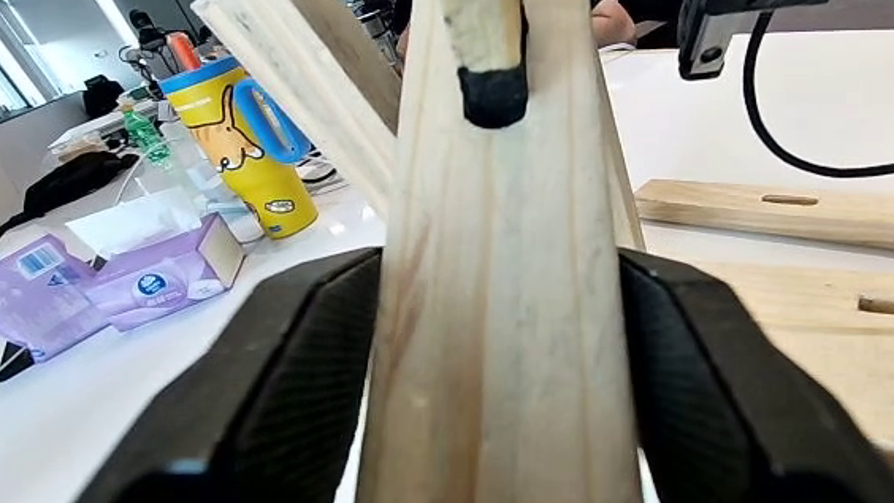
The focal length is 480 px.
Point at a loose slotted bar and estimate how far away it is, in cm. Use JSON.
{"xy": [812, 218], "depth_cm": 30.2}
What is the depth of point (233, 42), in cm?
13.5
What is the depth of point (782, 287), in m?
0.260
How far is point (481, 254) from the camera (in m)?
0.082
